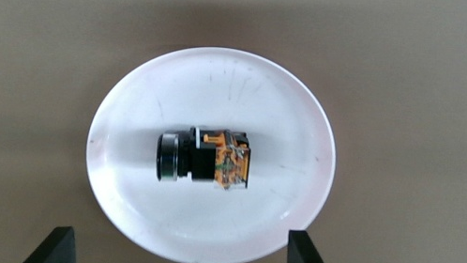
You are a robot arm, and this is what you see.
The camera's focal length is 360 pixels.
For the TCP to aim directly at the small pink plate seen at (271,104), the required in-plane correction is 2 inches right and 2 inches up.
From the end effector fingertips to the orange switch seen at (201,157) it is 4 inches.
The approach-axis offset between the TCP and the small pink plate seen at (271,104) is 5 inches.
